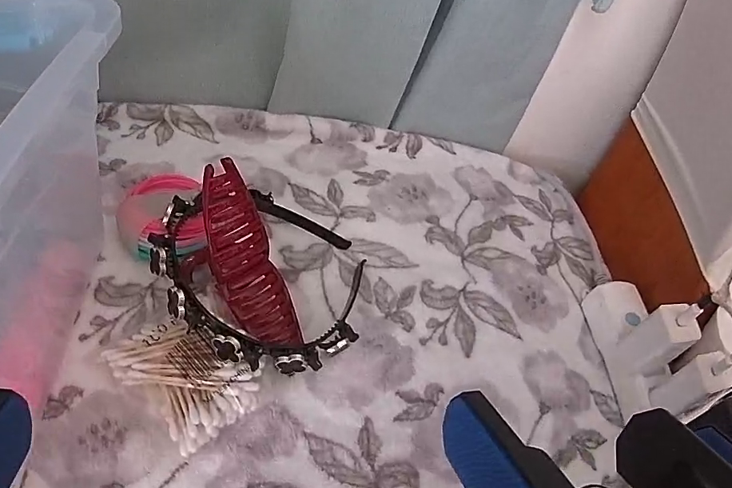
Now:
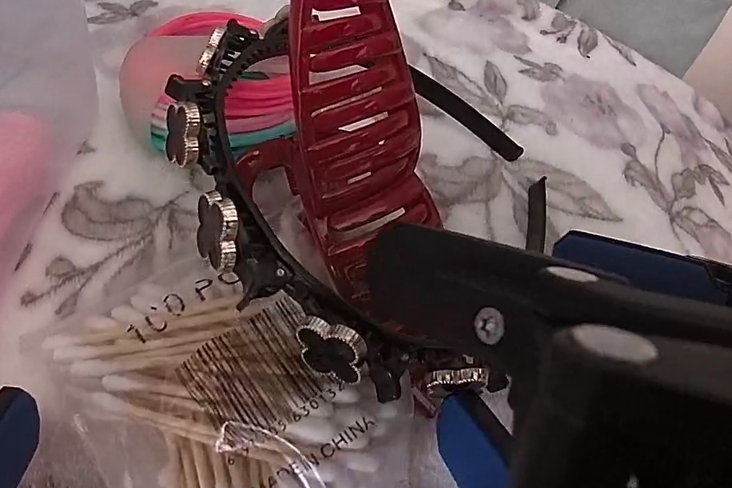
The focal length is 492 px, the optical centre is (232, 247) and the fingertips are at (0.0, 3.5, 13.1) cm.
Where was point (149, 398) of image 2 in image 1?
[153, 370]
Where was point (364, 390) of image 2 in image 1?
[250, 358]
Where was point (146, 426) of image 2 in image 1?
[152, 383]
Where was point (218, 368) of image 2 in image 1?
[184, 353]
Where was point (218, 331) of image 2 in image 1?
[182, 338]
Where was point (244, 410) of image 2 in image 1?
[197, 369]
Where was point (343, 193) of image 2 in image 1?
[233, 272]
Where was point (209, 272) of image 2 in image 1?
[173, 317]
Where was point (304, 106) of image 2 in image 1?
[211, 237]
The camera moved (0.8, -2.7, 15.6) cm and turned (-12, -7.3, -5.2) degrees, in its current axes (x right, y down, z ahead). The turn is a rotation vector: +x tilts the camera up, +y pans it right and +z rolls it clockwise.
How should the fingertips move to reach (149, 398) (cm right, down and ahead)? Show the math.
Same point in image 1: (153, 370)
Lens distortion: small
With the camera's turn undone = (153, 370) rotated by (12, 7.3, 5.2) degrees = (212, 259)
Parallax in y = 259 - 398 = -139 px
Pixels from centre = 259 - 247 = 12 px
Depth = (focal length · move down - pixels from centre · move ahead) / parallax = (492 · (-2.7) - 12 · 15.6) / (-139) = (-1328.4 - 187.2) / (-139) = -1515.6 / (-139) = 10.9 cm
Right of the camera ≈ -1.9 cm
Down from the camera ≈ 3.5 cm
From the fingertips = (right, down, depth) - fingertips = (-1.9, 3.5, 10.9) - (0.0, 3.5, 13.1) = (-1.9, 0.0, -2.2) cm
Between the fingers? yes
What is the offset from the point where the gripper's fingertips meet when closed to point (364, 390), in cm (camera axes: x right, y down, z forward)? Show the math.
Same point in image 1: (250, 358)
Lens distortion: small
With the camera's turn undone = (250, 358) rotated by (12, 7.3, 5.2) degrees = (307, 258)
Parallax in y = 258 - 390 = -132 px
Pixels from centre = 258 - 247 = 11 px
Depth = (focal length · move down - pixels from centre · move ahead) / parallax = (492 · (-2.7) - 11 · 15.6) / (-132) = (-1328.4 - 171.6) / (-132) = -1500 / (-132) = 11.4 cm
Right of the camera ≈ 3.3 cm
Down from the camera ≈ 3.5 cm
From the fingertips = (right, down, depth) - fingertips = (3.3, 3.5, 11.4) - (0.0, 3.5, 13.1) = (3.3, 0.0, -1.7) cm
Between the fingers? maybe
